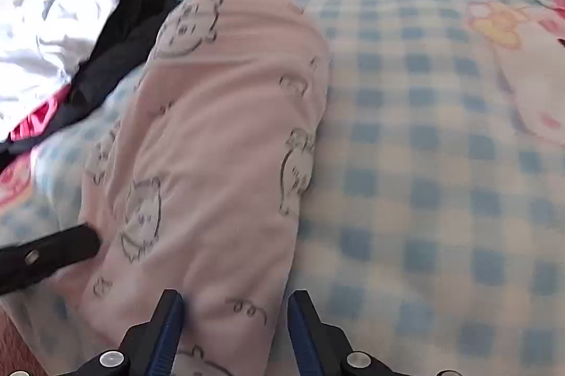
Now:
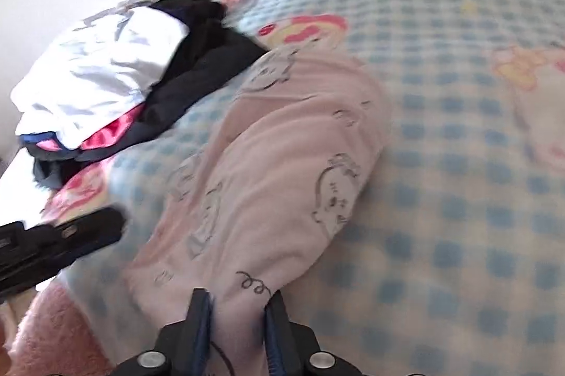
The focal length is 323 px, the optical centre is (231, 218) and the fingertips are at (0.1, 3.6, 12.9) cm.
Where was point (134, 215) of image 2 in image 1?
[55, 209]
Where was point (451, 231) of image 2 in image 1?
[423, 224]
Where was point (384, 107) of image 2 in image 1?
[331, 64]
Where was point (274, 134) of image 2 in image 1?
[206, 107]
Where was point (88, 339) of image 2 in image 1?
[25, 351]
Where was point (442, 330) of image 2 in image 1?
[419, 349]
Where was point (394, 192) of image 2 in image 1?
[346, 175]
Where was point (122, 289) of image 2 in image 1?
[49, 299]
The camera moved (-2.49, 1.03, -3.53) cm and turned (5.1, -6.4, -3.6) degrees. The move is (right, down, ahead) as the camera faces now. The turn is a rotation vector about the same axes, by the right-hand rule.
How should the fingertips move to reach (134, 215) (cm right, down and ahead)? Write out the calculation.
In image 1: (55, 209)
Lens distortion: too large to triangulate
Depth ≈ 27.1 cm
Right of the camera ≈ -8.3 cm
Down from the camera ≈ -0.2 cm
From the fingertips = (right, down, depth) - fingertips = (-8.3, -0.2, 27.1) - (0.1, 3.6, 12.9) = (-8.4, -3.8, 14.2) cm
Between the fingers? no
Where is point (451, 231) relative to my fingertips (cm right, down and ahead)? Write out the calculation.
In image 1: (423, 224)
Lens distortion: noticeable, but triangulation still works here
Corrected for the turn = (423, 224) rotated by (-5.1, 6.4, 3.6) degrees = (476, 269)
Disparity in y = 269 - 231 = 38 px
Pixels from centre = 269 - 218 = 51 px
Depth = (focal length × move down - pixels from centre × move ahead) / disparity = (323 × 1.03 - 51 × (-3.53)) / 38 = (332.69 - (-180.03)) / 38 = 512.72 / 38 = 13.5 cm
Right of the camera ≈ 11.1 cm
Down from the camera ≈ 0.7 cm
From the fingertips = (right, down, depth) - fingertips = (11.1, 0.7, 13.5) - (0.1, 3.6, 12.9) = (11.0, -2.9, 0.6) cm
Between the fingers? no
